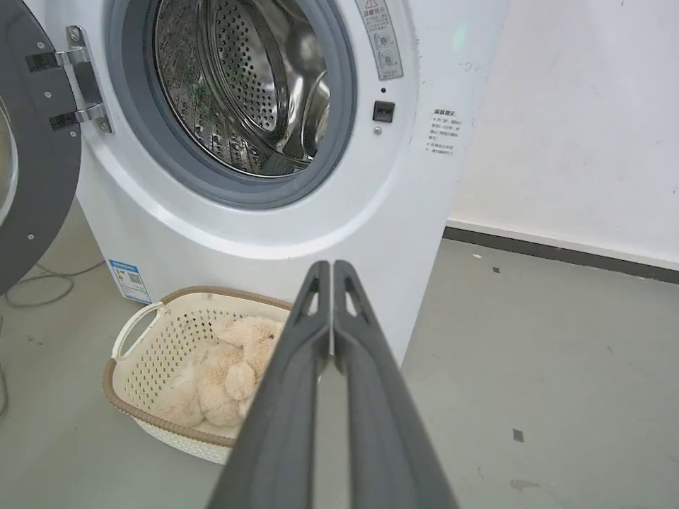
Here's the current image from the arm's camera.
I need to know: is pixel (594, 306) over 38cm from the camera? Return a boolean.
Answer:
true
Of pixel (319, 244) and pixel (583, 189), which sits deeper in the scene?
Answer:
pixel (583, 189)
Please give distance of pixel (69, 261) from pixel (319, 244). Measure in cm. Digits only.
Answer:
76.8
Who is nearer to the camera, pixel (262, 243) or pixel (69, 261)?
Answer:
pixel (262, 243)
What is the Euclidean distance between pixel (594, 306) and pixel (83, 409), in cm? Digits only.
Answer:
111.2
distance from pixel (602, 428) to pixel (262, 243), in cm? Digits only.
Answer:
67.8
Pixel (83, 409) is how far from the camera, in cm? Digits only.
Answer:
57.3
